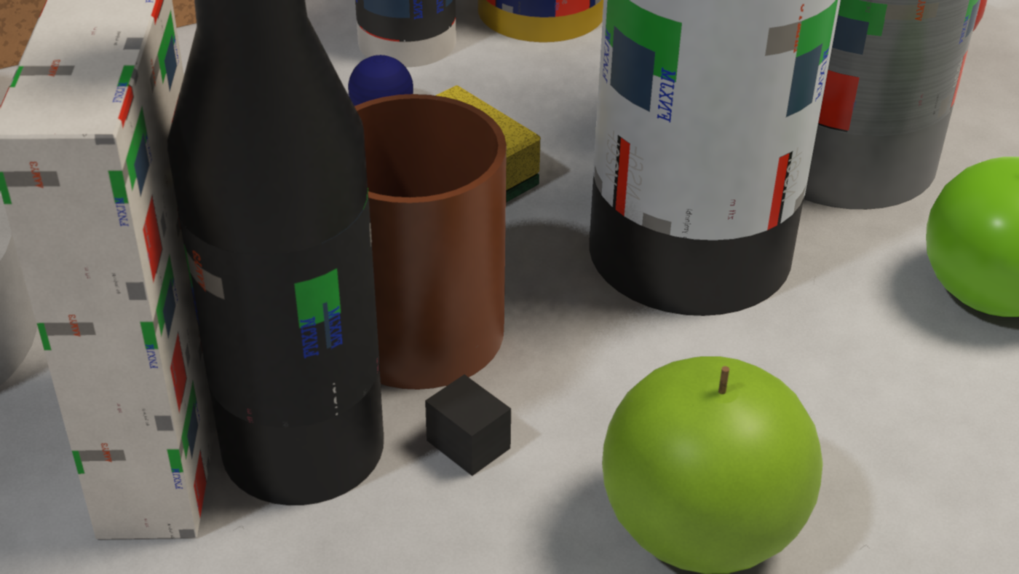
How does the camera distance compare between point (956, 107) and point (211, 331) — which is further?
point (956, 107)

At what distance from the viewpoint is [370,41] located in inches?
28.53

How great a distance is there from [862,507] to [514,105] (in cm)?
28.5

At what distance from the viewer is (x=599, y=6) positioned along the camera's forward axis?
2.469ft

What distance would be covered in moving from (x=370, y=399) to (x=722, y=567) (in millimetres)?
133

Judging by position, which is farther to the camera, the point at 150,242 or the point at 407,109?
the point at 407,109

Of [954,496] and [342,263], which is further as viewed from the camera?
[954,496]

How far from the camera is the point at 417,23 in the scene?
711 millimetres

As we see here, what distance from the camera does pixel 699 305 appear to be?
1.905 ft

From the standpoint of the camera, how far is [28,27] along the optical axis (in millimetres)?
714

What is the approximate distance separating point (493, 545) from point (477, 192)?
4.84 inches

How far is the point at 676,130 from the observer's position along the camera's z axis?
0.529 m

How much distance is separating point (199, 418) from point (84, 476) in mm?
46

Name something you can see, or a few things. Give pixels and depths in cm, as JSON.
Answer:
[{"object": "ball", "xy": [378, 79], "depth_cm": 66.7}]

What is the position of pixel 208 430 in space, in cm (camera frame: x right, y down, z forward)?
(-10.9, 5.2, 51.7)

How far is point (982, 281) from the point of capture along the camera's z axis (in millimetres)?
557

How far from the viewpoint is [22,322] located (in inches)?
21.88

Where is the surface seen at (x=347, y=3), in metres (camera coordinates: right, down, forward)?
(-0.088, -0.155, 0.776)
